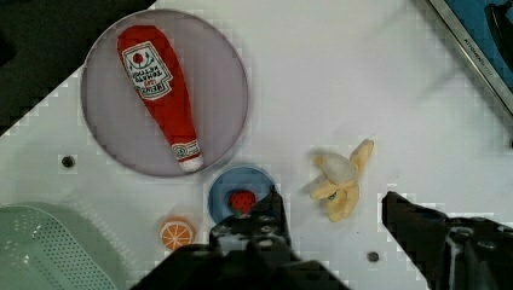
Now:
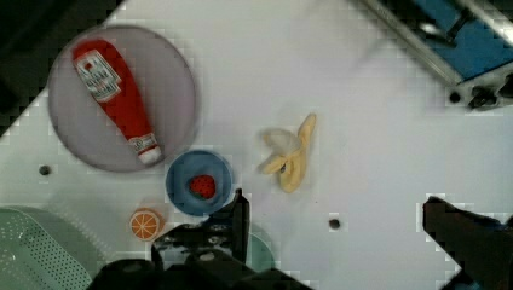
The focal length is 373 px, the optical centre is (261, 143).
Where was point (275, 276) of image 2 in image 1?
on the gripper
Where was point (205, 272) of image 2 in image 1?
on the gripper
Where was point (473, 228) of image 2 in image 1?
on the gripper
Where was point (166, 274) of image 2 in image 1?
on the gripper
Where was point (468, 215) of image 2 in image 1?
on the gripper
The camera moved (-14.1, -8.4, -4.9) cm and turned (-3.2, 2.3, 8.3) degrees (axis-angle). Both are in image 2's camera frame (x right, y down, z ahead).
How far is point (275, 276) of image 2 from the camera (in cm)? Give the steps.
Match in image 1: it moves with the camera, so can't triangulate
Depth ≈ 8.5 cm
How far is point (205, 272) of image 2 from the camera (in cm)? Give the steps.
Match in image 1: it moves with the camera, so can't triangulate
Depth ≈ 9.4 cm
